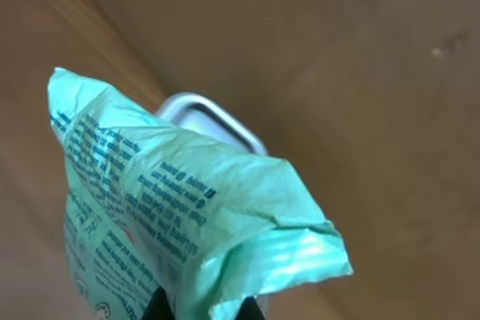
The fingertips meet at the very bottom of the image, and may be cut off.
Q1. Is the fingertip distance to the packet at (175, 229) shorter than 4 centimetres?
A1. yes

